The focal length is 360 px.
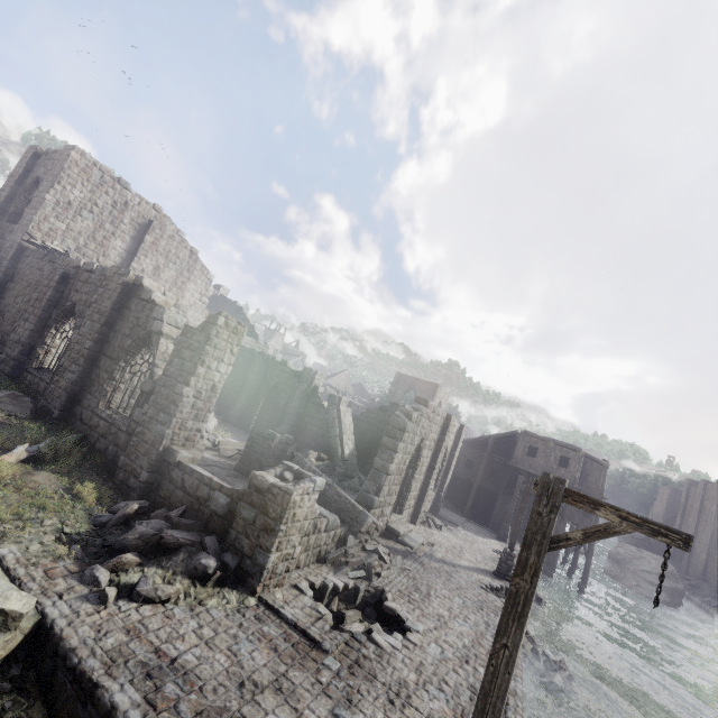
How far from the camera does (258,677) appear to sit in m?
6.02

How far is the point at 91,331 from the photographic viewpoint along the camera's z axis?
1336 cm

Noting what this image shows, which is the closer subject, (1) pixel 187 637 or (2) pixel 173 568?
(1) pixel 187 637

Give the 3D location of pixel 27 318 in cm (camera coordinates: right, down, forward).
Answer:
(-1438, -178, 1557)

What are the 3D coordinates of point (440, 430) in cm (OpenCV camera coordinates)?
(480, 421, 2120)

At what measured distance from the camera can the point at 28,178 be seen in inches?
821

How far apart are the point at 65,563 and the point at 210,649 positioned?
3.34m

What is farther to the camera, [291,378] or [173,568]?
[291,378]

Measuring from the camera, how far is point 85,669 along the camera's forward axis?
493 cm

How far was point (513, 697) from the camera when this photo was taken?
26.0 feet

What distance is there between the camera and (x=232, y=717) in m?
5.15

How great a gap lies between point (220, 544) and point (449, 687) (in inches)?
234

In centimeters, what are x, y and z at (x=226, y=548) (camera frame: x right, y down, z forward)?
(-320, 455, 863)

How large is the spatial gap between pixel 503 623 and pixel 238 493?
690 cm

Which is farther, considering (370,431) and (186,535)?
(370,431)

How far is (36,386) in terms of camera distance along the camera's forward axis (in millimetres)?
14336

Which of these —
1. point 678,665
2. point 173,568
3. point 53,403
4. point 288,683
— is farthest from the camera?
point 678,665

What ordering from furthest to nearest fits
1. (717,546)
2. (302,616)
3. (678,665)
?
(717,546) → (678,665) → (302,616)

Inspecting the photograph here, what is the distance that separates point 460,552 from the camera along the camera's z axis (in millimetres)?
18453

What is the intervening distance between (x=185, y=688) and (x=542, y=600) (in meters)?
21.9

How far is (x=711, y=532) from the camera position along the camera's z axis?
44.3m

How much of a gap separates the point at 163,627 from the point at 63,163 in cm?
2300

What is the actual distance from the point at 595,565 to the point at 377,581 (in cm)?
4293
